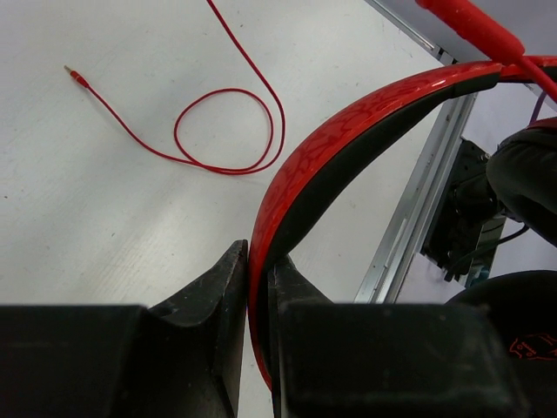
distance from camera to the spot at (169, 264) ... 33.8 centimetres
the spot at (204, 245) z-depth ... 35.3 centimetres
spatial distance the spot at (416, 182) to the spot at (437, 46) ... 27.4 centimetres
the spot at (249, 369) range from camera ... 33.6 centimetres
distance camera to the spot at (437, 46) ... 57.0 centimetres
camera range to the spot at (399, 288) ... 41.3 centimetres
